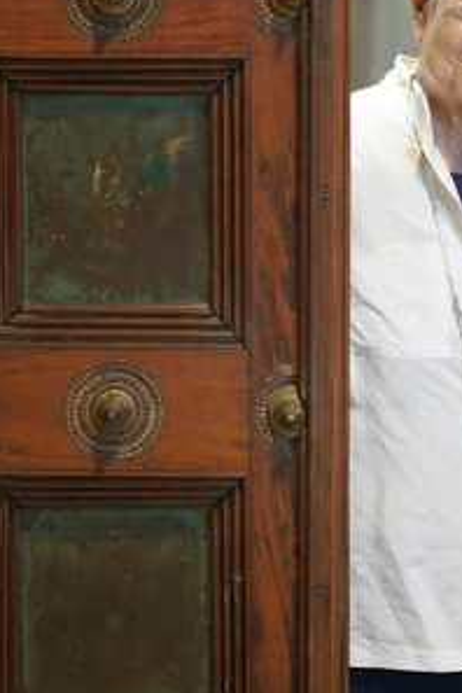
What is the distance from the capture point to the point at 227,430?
15.0 feet

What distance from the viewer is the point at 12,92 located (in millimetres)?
4500

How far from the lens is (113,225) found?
4543 mm

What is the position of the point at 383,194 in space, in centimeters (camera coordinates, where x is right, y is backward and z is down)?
(21, -506, -21)

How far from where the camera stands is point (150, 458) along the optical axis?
180 inches

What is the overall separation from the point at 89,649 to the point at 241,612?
199 mm

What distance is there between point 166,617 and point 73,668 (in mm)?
135

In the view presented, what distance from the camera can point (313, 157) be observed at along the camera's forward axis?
4492mm

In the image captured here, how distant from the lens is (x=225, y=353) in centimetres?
455

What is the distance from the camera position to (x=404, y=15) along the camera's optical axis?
12680 mm

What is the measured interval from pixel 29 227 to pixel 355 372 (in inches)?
25.2

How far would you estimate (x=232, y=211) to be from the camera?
4.53 m

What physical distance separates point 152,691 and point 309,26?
0.88m

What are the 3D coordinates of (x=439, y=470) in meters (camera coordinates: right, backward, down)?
(0.28, -4.97, 0.17)

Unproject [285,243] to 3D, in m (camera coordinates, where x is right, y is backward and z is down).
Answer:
(0.07, -4.53, -0.13)

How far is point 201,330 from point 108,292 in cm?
13

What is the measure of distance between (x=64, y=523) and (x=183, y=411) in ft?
0.69

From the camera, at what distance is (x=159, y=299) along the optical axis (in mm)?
4573
